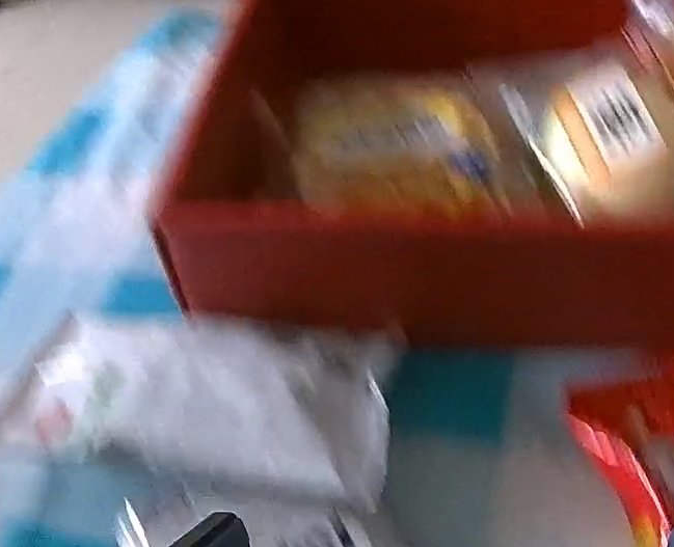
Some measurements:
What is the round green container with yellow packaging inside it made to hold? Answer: The container holding the yellow packaging is not round and green; it is red with straight sides.
Does the gap between the lens and the point at (x=494, y=252) exceed 540 mm? Answer in JSON. Answer: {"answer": false}
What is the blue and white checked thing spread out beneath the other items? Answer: It looks like a checked tablecloth.
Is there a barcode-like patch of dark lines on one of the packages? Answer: Yes, one package has a white patch with dark lines like a barcode.
What depth does the camera see the point at (x=22, y=456) at, in mm? Answer in JSON. Answer: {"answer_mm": 266}
What's the distance between the point at (x=22, y=456) and the point at (x=320, y=116), in mm? Answer in JSON. Answer: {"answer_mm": 175}
Need depth of the box located at (x=568, y=275) from the camera. [mm] Answer in JSON. Answer: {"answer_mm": 231}
